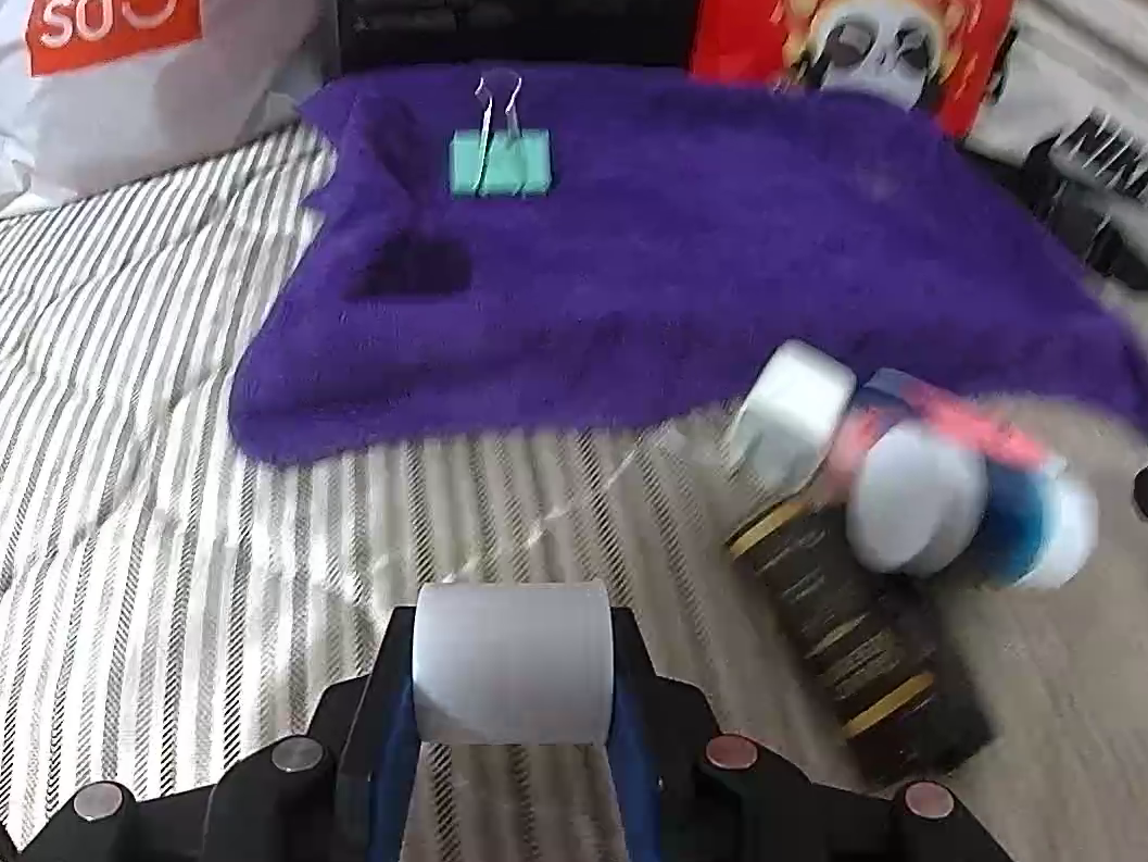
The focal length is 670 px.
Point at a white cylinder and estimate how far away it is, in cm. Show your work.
Position in the image: (506, 661)
Edge pixels: (413, 665), (611, 662)
Size in pixels = sqrt((611 - 413)^2 + (665 - 662)^2) = 198 px
Physical size ≈ 3.1 cm
Distance from the camera = focal length * physical size / size in pixels = 670 * 3.1 / 198 = 10.5 cm
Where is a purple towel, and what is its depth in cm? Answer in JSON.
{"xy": [711, 224], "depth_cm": 26.8}
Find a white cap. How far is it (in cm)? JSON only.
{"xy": [790, 415], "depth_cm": 16.8}
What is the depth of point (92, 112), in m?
0.242
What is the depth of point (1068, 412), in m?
0.215
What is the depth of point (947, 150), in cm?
30.1
